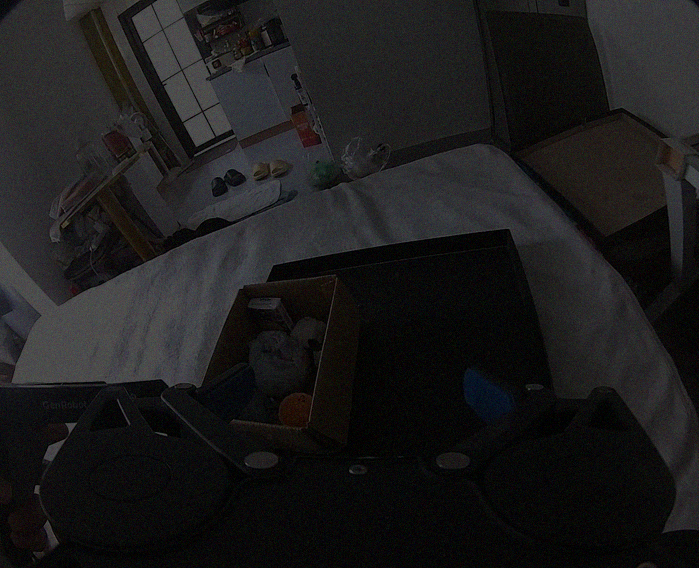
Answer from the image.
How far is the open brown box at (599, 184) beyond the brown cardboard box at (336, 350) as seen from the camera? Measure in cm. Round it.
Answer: 15
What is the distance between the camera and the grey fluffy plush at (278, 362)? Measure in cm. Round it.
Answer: 36
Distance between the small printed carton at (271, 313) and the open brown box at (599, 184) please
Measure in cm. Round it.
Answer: 63
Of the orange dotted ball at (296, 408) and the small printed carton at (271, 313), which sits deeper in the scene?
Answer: small printed carton
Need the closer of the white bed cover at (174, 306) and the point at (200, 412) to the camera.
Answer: point at (200, 412)
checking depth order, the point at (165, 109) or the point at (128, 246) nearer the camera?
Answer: point at (128, 246)
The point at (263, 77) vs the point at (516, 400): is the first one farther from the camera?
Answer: yes
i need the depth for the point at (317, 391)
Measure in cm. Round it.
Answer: 29
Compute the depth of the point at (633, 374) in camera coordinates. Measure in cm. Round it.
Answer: 27
